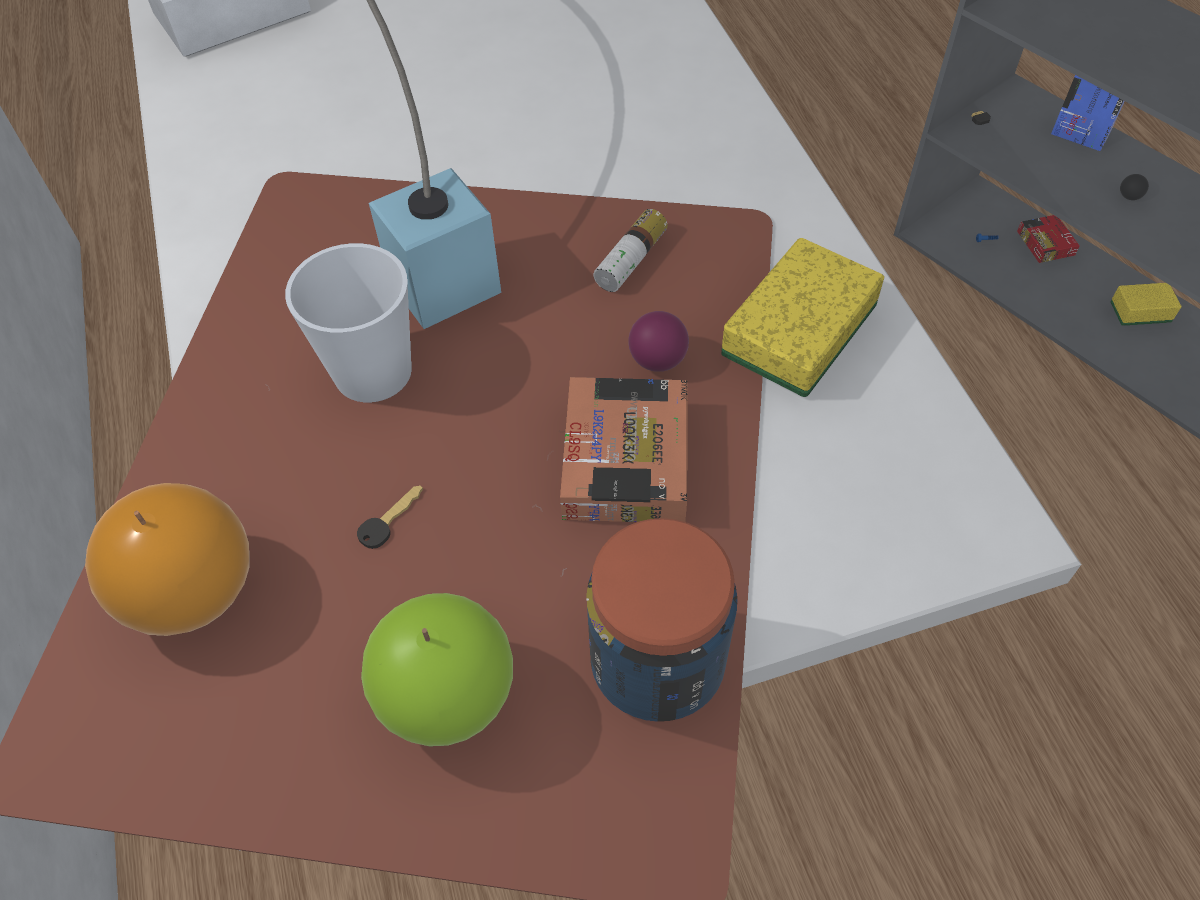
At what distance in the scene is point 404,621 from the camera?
1.731 ft

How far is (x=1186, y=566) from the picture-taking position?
5.039 ft

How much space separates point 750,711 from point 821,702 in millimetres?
98

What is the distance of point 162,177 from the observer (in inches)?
32.65

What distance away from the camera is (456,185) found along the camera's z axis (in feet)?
2.291

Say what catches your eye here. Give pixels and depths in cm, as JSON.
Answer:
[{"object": "key", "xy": [382, 524], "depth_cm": 63.7}, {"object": "sponge", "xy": [801, 316], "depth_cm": 69.1}]

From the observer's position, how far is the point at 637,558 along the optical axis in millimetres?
513

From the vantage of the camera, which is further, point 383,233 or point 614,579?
point 383,233

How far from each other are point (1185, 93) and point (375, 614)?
1.371m

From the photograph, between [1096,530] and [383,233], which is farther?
[1096,530]

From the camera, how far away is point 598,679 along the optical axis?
56.3 cm

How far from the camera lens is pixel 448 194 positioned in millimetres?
693

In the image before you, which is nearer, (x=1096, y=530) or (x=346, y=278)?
(x=346, y=278)

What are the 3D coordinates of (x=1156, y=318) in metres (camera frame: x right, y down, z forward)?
(0.939, -0.222, 1.778)

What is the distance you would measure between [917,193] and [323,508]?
4.936ft

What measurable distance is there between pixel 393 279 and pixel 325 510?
151 mm

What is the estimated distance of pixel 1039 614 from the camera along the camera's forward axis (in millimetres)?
1497

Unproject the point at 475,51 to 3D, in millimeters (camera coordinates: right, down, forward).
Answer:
(-108, -346, 915)
